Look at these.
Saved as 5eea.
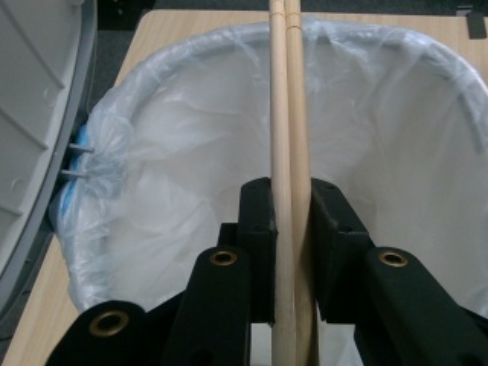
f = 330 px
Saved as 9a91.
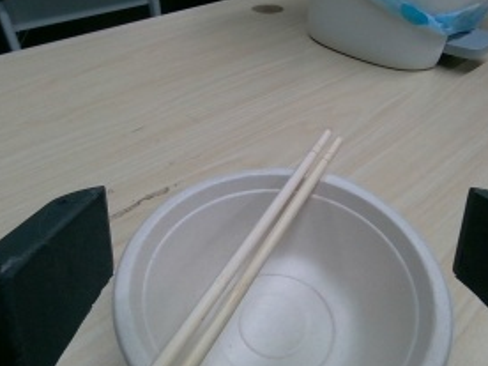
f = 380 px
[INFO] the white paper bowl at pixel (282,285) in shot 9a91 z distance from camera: 20 centimeters
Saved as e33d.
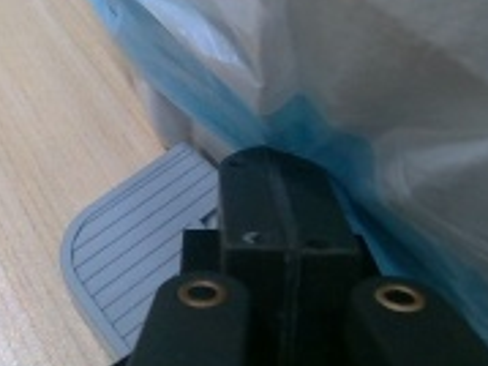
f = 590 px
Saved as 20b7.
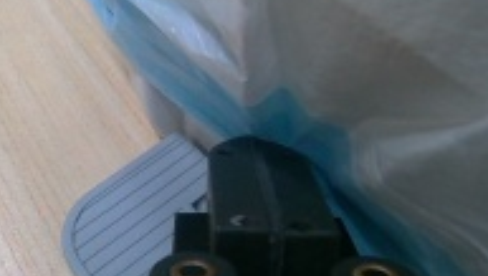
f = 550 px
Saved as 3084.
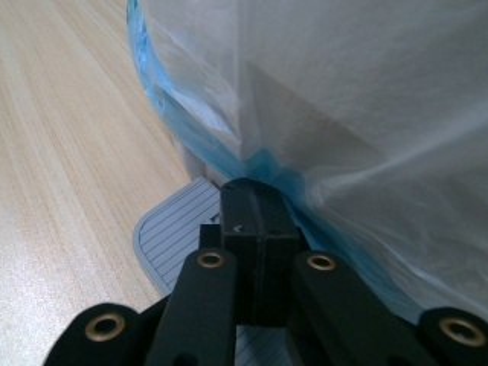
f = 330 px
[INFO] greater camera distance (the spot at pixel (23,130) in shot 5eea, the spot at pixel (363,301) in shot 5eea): the spot at pixel (23,130) in shot 5eea
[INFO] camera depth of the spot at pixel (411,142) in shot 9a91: 31 centimeters
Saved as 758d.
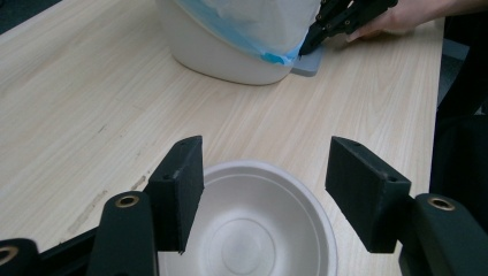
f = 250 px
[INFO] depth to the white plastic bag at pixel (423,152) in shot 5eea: 21 centimeters
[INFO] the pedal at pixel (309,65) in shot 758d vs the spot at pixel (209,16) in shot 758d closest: the spot at pixel (209,16) in shot 758d
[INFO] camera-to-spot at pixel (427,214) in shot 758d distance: 6 centimeters
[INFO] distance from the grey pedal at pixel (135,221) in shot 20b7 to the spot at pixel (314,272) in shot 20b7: 4 centimeters
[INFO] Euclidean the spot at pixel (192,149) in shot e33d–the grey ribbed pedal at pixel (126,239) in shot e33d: 2 centimeters
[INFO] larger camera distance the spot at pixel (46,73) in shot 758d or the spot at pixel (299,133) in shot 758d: the spot at pixel (46,73) in shot 758d
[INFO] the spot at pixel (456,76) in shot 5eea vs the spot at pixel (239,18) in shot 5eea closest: the spot at pixel (456,76) in shot 5eea
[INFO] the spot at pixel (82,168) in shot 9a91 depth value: 28 centimeters
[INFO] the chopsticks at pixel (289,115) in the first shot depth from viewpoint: 11 centimeters
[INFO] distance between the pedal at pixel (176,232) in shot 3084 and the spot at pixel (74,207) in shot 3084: 5 centimeters
